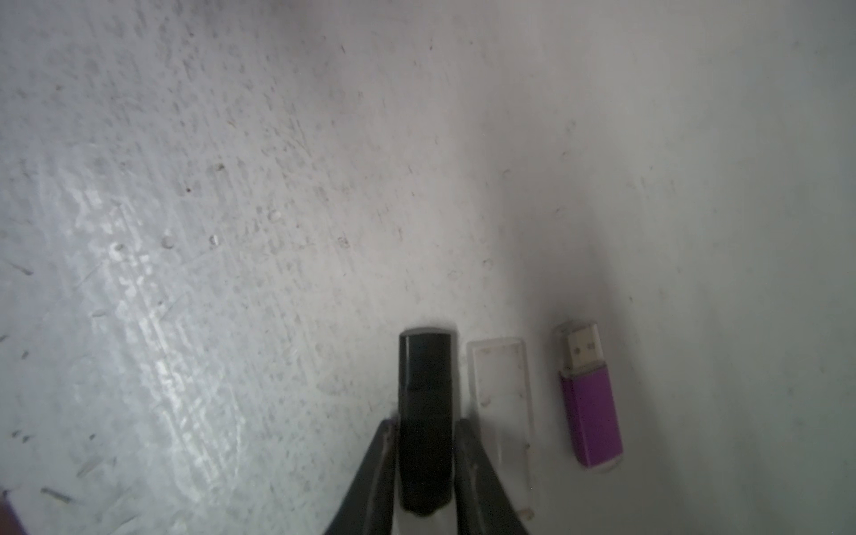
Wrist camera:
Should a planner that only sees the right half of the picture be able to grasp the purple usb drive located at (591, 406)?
yes
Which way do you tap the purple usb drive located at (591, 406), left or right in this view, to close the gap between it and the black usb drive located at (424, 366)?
left
